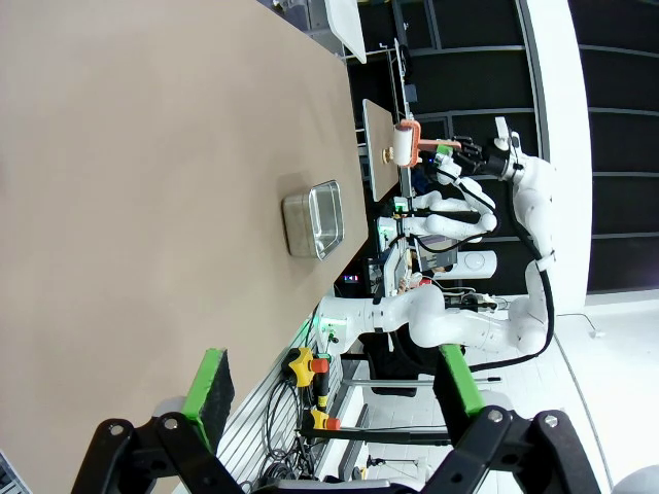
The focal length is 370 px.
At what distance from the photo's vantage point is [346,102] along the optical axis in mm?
1107

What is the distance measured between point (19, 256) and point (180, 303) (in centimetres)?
18.9

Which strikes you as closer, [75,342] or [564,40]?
[75,342]

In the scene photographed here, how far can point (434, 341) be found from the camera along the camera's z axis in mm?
1019

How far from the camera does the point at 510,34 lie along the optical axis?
12.063 feet

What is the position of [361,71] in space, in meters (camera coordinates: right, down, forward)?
(0.454, -2.462, 4.650)

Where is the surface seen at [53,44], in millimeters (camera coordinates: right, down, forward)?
(-221, -167, 206)

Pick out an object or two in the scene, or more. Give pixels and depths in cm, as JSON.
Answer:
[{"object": "table", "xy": [123, 154], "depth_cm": 29.7}]

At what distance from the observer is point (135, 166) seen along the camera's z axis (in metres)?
0.31

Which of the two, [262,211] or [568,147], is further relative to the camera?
[568,147]

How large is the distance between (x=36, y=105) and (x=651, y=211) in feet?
17.83

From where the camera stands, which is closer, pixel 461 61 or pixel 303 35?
pixel 303 35

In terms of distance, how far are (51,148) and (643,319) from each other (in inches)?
196.31

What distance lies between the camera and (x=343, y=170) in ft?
3.31

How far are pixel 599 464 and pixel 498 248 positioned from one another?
10.519 feet

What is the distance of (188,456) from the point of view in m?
0.08

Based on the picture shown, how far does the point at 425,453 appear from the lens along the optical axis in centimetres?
216.7

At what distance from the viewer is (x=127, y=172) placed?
0.30 m
